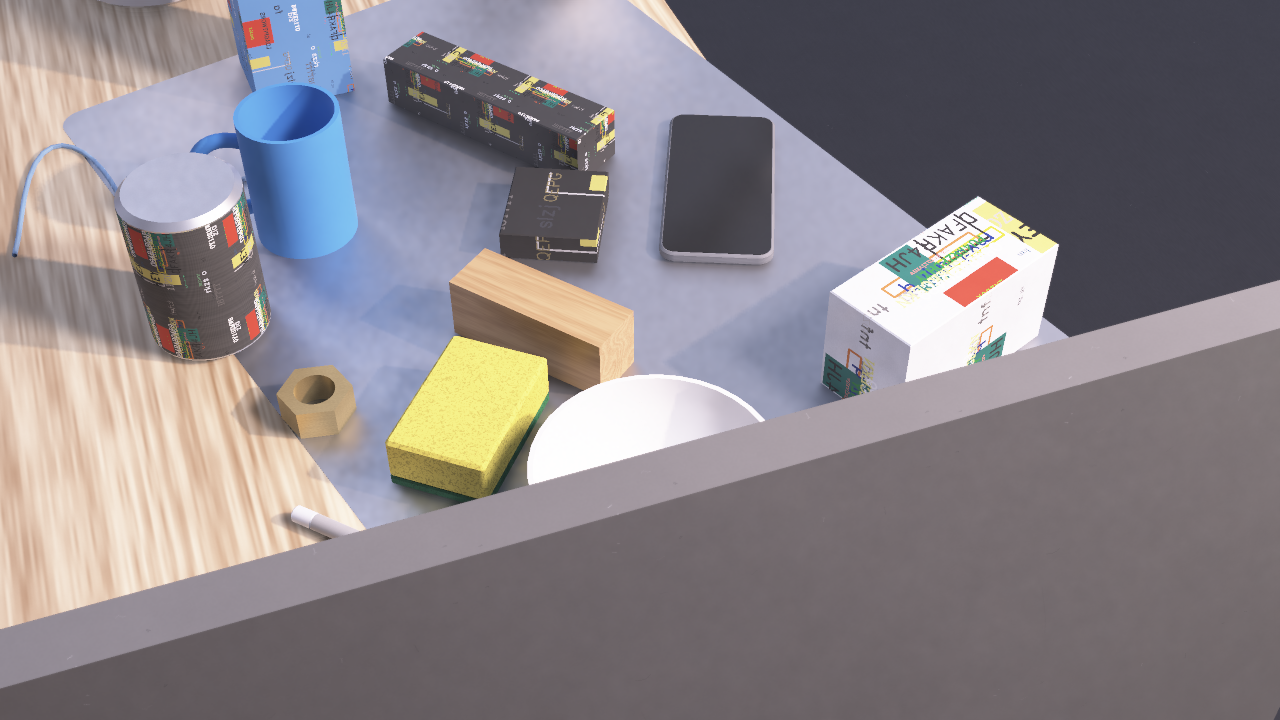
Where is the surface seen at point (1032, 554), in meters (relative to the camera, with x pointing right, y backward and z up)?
(0.138, -0.567, -0.068)

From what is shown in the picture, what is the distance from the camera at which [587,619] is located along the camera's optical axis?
1.639 ft

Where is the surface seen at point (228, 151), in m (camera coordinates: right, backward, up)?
(-0.293, -1.147, 0.149)

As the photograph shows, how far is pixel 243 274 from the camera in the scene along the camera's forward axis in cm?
96.5

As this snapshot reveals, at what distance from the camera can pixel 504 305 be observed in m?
0.966

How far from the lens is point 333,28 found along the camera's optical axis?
3.797 feet

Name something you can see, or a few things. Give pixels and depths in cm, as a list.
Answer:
- box [555,214]: 106.1 cm

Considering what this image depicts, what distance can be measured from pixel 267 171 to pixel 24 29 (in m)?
0.377

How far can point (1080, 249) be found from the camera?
2056 mm

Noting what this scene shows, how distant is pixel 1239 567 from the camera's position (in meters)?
0.627

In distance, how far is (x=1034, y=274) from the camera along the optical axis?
37.54 inches

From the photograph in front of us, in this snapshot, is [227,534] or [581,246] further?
[581,246]

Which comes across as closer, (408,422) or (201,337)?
(408,422)

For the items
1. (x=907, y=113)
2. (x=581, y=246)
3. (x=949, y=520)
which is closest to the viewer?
(x=949, y=520)

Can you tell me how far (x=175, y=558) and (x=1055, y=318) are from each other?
1331 millimetres

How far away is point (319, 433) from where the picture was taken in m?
0.945

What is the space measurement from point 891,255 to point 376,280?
335 mm

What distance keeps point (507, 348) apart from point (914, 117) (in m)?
1.394
